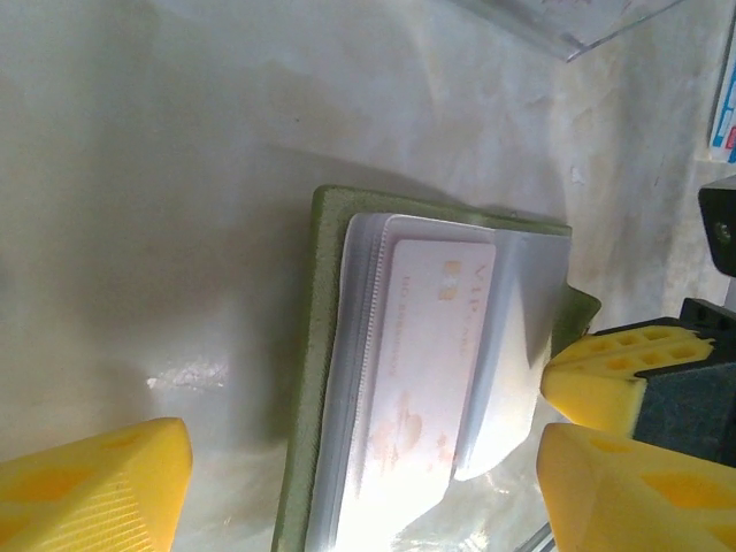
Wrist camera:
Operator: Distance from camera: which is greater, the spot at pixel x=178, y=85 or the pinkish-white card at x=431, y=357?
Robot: the pinkish-white card at x=431, y=357
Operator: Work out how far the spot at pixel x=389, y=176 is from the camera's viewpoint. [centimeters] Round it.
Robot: 13 cm
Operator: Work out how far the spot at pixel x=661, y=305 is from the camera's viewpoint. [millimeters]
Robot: 349 mm
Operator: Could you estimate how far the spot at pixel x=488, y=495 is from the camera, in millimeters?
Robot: 222 mm
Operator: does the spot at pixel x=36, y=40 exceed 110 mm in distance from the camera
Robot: no
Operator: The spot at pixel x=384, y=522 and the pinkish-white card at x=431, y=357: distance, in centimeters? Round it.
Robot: 5 cm
